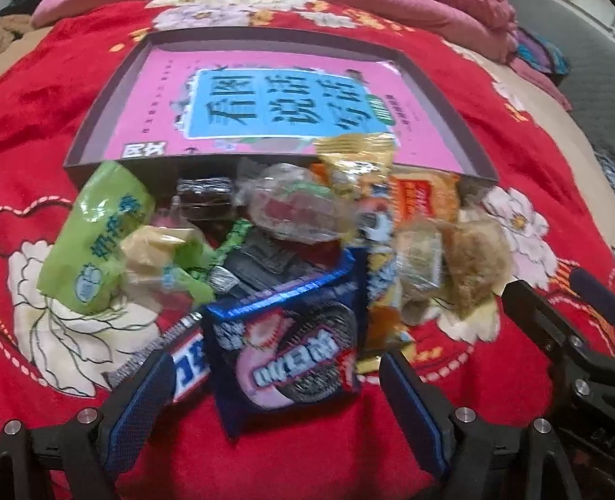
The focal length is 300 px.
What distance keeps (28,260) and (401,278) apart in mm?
199

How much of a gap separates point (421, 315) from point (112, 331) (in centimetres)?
16.4

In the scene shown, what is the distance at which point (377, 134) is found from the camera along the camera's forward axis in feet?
0.466

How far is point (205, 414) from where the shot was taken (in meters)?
0.111

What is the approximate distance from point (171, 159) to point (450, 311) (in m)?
0.179

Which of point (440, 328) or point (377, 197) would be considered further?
point (440, 328)

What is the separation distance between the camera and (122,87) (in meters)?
0.191

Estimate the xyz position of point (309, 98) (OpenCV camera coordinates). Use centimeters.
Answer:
(0.4, -13.4, 23.7)

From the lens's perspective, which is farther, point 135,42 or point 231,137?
point 135,42

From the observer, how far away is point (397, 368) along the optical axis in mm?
96

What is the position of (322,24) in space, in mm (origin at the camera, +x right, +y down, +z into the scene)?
(30, -324, 334)

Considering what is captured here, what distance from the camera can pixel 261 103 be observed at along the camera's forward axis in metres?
0.221

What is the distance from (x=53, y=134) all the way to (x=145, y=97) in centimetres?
9.5

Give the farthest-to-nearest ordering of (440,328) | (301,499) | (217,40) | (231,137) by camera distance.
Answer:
(217,40)
(231,137)
(440,328)
(301,499)

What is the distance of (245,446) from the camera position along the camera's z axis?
0.108 metres

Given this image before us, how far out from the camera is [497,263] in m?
0.157

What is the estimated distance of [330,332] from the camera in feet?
0.360

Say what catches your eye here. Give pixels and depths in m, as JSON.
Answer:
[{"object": "pink book", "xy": [286, 103], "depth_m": 0.227}, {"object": "shallow dark box", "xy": [94, 137], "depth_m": 0.155}, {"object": "blue cookie packet", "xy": [286, 348], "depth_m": 0.104}]
